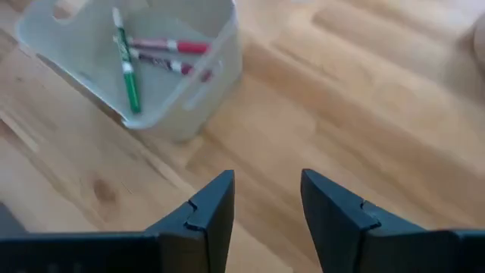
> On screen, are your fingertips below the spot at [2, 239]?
no
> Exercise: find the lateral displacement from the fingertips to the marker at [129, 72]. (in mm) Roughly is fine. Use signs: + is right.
-146
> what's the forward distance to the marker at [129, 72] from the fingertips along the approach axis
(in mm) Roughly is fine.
193
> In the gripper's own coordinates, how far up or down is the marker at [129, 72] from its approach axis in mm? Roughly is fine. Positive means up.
+27
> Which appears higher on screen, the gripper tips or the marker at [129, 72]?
the marker at [129, 72]
